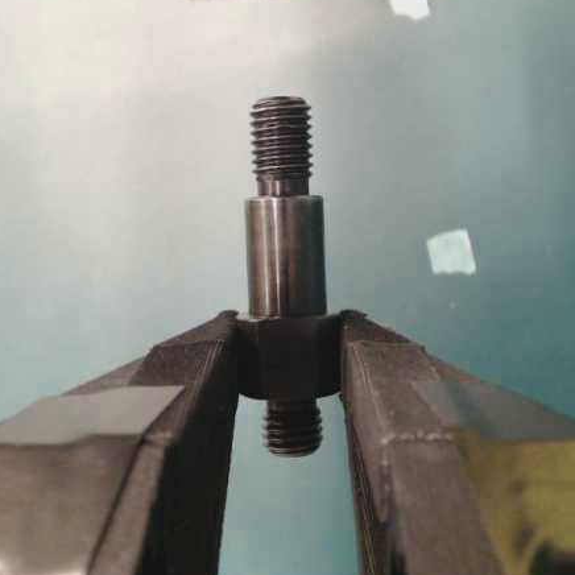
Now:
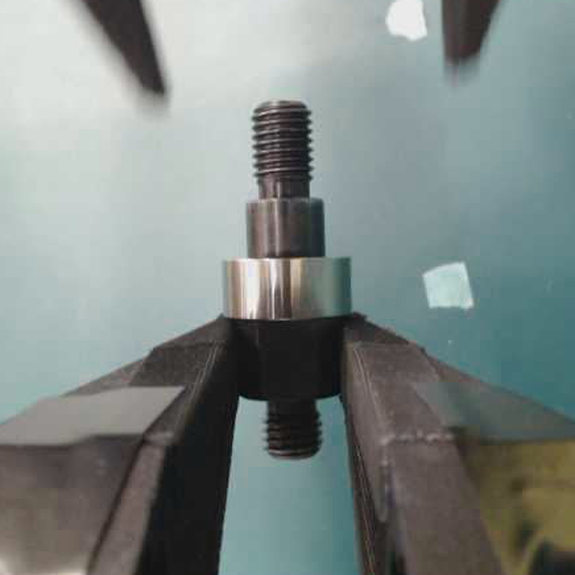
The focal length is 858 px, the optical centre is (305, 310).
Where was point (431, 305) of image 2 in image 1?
[435, 271]
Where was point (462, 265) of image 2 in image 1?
[464, 233]
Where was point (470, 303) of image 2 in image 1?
[472, 268]
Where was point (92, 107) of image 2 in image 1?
[105, 87]
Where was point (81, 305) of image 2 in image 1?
[95, 276]
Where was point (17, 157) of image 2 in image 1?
[33, 136]
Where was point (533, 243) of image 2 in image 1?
[533, 211]
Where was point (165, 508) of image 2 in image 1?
on the gripper
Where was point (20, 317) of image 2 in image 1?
[36, 288]
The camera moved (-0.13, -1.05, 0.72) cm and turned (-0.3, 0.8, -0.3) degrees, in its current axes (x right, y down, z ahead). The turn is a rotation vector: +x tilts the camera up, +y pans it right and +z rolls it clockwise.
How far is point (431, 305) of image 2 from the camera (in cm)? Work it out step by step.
In image 1: (435, 271)
Lens distortion: small
Corrected for the turn = (435, 271) rotated by (0.3, -0.8, 0.3) degrees = (423, 267)
Shift in y = 267 − 305 = -38 px
Pixels from centre = 267 − 310 = -43 px
Depth = (focal length × move down − pixels from centre × move ahead) / shift = (858 × (-1.05) − (-43) × 0.72) / (-38) = (-900.9 − (-30.96)) / (-38) = -869.94 / (-38) = 22.9 cm
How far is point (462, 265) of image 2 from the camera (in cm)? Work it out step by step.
In image 1: (464, 233)
Lens distortion: small
Corrected for the turn = (464, 233) rotated by (0.3, -0.8, 0.3) degrees = (452, 229)
Shift in y = 229 − 265 = -36 px
Pixels from centre = 229 − 310 = -81 px
Depth = (focal length × move down − pixels from centre × move ahead) / shift = (858 × (-1.05) − (-81) × 0.72) / (-36) = (-900.9 − (-58.32)) / (-36) = -842.58 / (-36) = 23.4 cm
